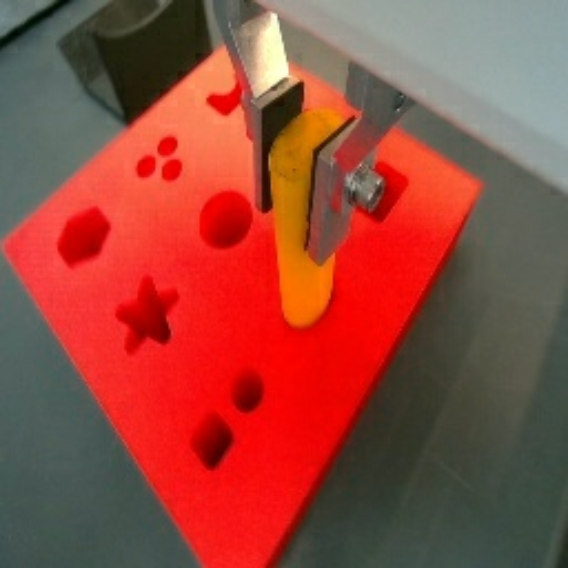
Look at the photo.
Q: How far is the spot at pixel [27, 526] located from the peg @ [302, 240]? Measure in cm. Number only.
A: 20.6
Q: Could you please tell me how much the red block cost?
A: I'm sorry, but the photo doesn't show what the red block cost, so I can't tell.
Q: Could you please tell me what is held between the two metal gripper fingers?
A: It is a long yellow-orange peg with a rounded shape.
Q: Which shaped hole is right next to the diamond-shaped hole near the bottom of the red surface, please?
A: A small round hole.
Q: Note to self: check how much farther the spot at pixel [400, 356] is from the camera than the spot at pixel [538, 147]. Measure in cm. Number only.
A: 16.7
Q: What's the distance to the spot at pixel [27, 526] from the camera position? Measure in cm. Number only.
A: 20.3
